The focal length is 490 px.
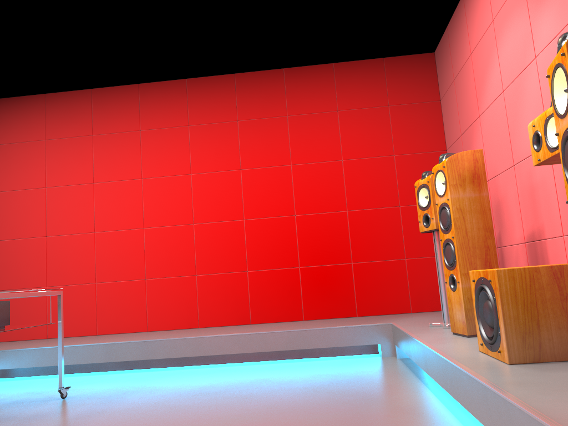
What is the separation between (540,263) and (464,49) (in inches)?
75.3

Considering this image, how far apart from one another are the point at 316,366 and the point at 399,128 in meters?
2.45

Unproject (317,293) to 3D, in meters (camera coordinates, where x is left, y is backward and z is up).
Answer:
(-0.31, -4.63, -0.76)

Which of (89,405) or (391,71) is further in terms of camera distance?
(391,71)

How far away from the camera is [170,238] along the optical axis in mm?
4815

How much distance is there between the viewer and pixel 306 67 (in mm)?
4937

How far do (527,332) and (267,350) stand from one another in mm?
2303

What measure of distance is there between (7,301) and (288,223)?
8.32ft

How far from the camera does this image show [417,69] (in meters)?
4.84

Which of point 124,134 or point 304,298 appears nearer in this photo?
point 304,298

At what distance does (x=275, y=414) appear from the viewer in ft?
7.75

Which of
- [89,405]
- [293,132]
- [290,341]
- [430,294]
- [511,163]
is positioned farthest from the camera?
[293,132]

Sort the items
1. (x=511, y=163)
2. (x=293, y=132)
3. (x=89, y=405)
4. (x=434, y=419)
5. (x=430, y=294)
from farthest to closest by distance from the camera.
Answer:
(x=293, y=132) > (x=430, y=294) > (x=511, y=163) > (x=89, y=405) > (x=434, y=419)

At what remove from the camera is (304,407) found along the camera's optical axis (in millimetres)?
2445

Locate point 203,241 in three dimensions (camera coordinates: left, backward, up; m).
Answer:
(0.78, -4.78, -0.27)

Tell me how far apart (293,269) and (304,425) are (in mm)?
2571

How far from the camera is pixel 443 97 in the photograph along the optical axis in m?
4.67

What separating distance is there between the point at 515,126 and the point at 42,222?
14.3 ft

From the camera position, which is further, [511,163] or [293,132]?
[293,132]

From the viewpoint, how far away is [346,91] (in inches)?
192

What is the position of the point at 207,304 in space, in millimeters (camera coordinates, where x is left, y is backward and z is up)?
(729, -4700, -877)

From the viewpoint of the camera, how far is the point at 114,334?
15.5 feet

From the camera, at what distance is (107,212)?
16.1ft
